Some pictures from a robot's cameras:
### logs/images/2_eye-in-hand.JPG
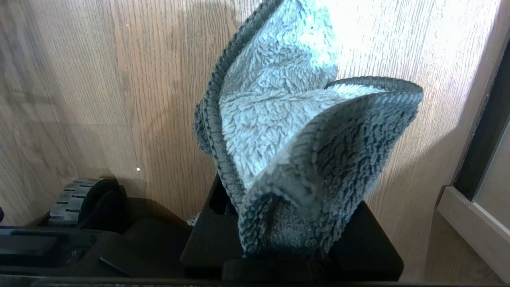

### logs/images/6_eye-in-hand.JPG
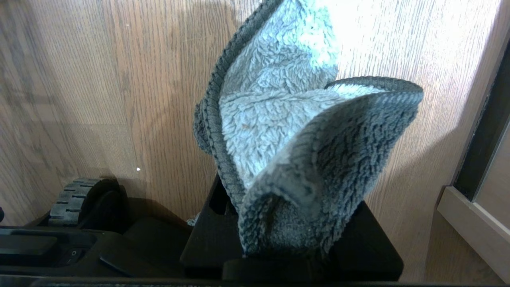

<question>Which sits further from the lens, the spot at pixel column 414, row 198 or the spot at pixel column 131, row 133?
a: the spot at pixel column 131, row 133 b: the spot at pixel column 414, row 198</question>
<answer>b</answer>
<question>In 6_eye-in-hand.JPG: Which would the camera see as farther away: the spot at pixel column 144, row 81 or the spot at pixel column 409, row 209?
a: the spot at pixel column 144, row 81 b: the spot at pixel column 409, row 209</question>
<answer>b</answer>
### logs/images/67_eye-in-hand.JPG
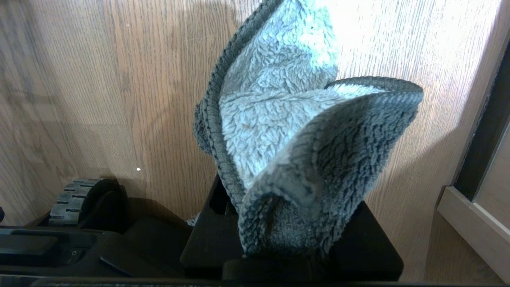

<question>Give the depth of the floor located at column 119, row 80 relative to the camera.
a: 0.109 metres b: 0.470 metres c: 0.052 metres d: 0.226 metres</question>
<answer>b</answer>
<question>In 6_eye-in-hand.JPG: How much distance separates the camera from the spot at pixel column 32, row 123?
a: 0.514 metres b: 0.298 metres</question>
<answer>a</answer>
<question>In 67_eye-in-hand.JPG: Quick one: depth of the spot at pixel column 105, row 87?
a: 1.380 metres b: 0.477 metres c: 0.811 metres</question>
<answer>b</answer>
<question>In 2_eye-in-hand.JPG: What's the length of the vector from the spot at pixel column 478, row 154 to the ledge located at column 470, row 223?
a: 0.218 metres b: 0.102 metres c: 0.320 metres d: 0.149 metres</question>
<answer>d</answer>
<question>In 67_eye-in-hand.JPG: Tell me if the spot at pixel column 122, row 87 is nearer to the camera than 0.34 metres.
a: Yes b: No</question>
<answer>b</answer>
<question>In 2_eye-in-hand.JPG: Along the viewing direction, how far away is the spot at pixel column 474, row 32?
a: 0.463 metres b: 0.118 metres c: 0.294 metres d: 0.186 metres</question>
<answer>a</answer>
